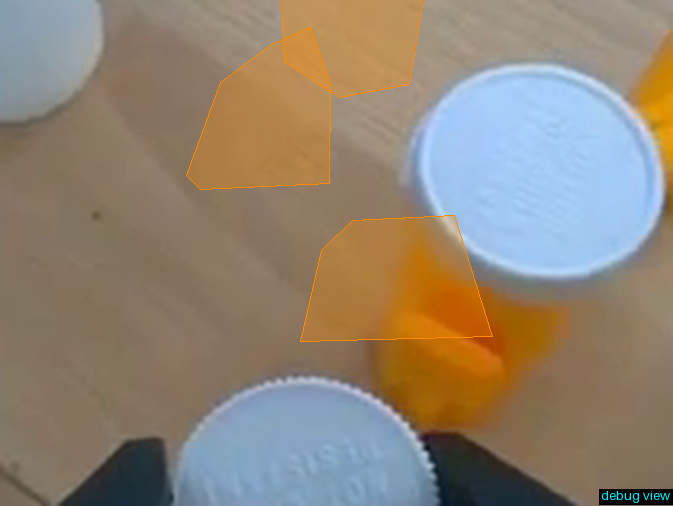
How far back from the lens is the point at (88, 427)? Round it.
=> The point at (88, 427) sits 16 cm from the camera.
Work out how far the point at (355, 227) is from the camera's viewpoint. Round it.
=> The scene depth at the point at (355, 227) is 18 cm.
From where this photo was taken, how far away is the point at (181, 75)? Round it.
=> In camera coordinates, the point at (181, 75) has a depth of 19 cm.
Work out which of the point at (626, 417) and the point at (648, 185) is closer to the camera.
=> In the comparison between the point at (626, 417) and the point at (648, 185), the closer to the camera is the point at (648, 185).
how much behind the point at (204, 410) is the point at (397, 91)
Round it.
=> The distance from the camera to the point at (397, 91) exceeds that to the point at (204, 410) by 3 cm.
